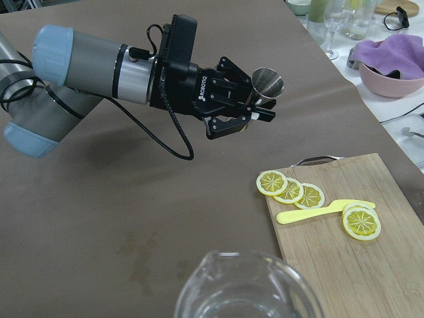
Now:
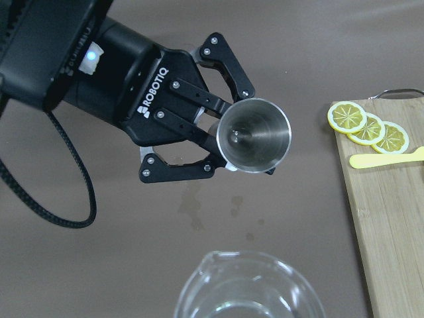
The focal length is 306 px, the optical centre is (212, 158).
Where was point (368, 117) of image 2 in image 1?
[289, 181]
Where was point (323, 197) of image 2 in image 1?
[259, 252]
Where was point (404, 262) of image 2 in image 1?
[332, 303]
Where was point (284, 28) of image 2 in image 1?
hidden
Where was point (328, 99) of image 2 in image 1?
[258, 171]
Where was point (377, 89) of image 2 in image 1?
[295, 159]
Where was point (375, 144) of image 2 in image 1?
[297, 202]
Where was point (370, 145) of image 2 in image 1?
[293, 203]
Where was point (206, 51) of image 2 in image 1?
moved
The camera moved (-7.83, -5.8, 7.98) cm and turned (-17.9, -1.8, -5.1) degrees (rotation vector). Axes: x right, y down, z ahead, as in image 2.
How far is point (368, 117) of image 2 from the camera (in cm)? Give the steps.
Same point in image 1: (289, 181)
Lens distortion: small
With the camera's turn undone = (289, 181) rotated by (17.9, 1.8, 5.1) degrees = (303, 91)
Parallax in x = 303 - 368 = -65 px
Pixels from centre = 303 - 212 = 91 px
Depth = (focal length * move right - pixels from centre * move ahead) / parallax = (306 * (-7.83) - 91 * 7.98) / (-65) = (-2395.98 - 726.18) / (-65) = -3122.16 / (-65) = 48.0 cm
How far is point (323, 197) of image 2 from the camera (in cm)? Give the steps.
Same point in image 1: (259, 252)
Lens distortion: small
With the camera's turn undone = (259, 252) rotated by (17.9, 1.8, 5.1) degrees = (263, 158)
Parallax in x = 263 - 323 = -60 px
Pixels from centre = 263 - 212 = 51 px
Depth = (focal length * move right - pixels from centre * move ahead) / parallax = (306 * (-7.83) - 51 * 7.98) / (-60) = (-2395.98 - 406.98) / (-60) = -2802.96 / (-60) = 46.7 cm
